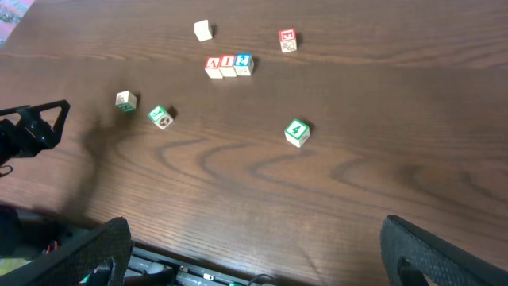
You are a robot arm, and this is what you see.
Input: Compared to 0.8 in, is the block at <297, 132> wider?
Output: yep
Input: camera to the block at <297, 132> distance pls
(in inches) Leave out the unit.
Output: 16.2
